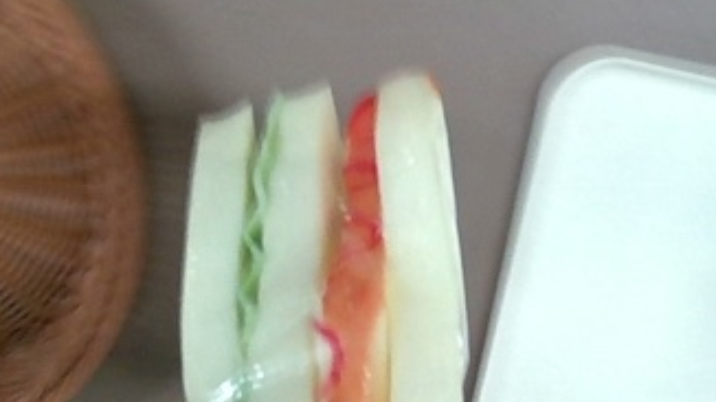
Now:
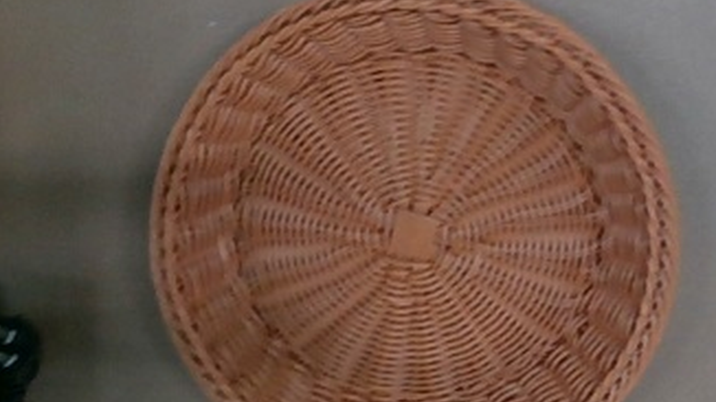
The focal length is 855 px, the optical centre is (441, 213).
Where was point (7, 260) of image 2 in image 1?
out of view
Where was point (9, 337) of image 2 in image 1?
out of view
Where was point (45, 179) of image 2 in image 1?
out of view
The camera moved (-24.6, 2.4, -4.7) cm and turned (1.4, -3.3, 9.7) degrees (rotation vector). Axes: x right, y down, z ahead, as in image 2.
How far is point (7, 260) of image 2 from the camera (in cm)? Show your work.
Match in image 1: out of view, so can't triangulate
Depth by eye: about 53.8 cm
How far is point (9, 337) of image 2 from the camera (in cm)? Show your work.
Match in image 1: out of view, so can't triangulate
Depth by eye: about 52.0 cm
